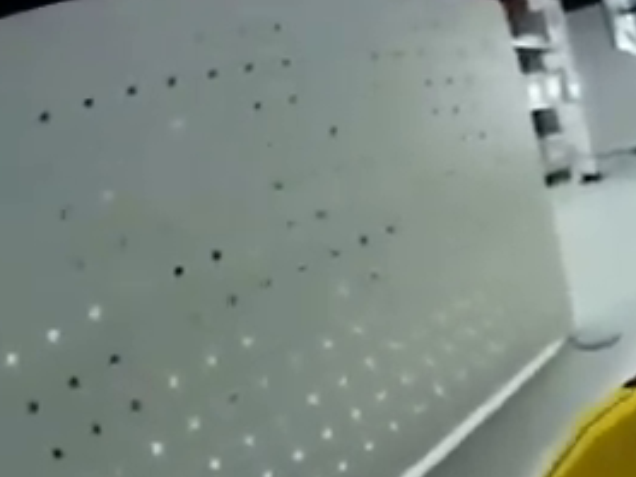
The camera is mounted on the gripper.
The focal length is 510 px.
Based on this photo, what's the distance between point (451, 391) and point (215, 83) (mm)? Return JSON. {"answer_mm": 282}
Work out how far point (203, 205) is from the camera's viewpoint. I need it in mm. Return JSON. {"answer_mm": 286}
Could you figure out which of point (461, 410) and point (280, 422) is farther away? Return JSON. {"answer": "point (461, 410)"}
Find the depth of point (463, 75). I need it in mm. Return JSON. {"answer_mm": 417}
How far back from the lens is point (215, 83) (mm)? Return JSON. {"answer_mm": 294}
